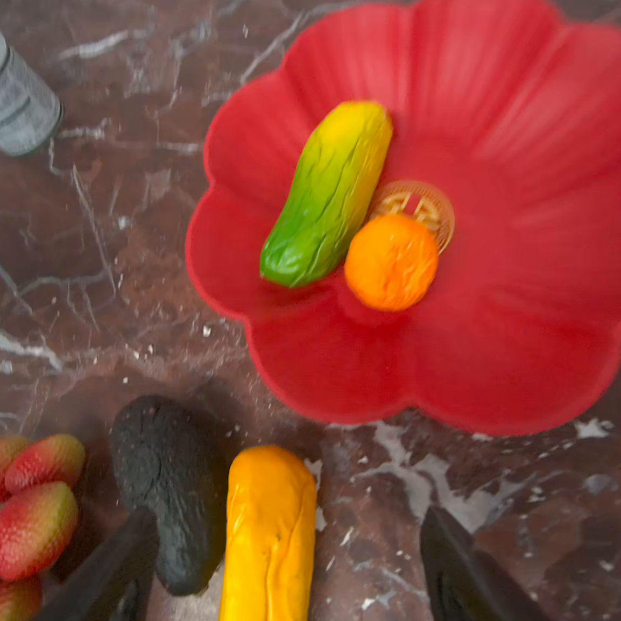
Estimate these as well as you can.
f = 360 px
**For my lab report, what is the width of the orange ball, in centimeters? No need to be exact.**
5cm

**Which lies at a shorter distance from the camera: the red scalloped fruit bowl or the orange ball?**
the orange ball

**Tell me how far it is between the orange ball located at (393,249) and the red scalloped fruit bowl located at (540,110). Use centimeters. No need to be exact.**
13cm

